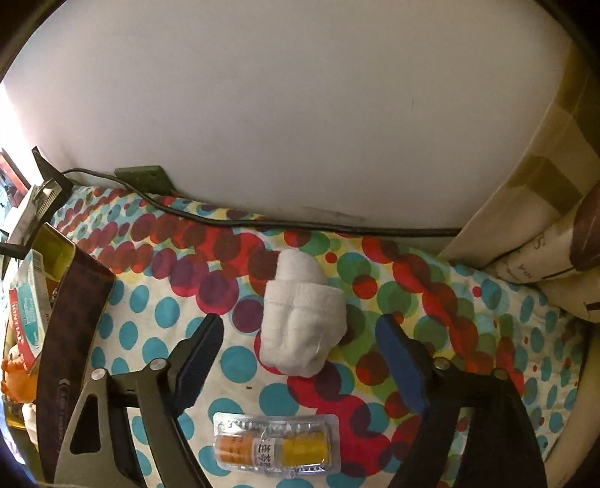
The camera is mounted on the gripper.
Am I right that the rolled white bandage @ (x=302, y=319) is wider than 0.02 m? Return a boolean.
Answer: true
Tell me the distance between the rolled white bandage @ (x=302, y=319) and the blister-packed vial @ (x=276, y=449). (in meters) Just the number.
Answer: 0.075
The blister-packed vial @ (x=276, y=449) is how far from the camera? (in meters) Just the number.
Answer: 0.089
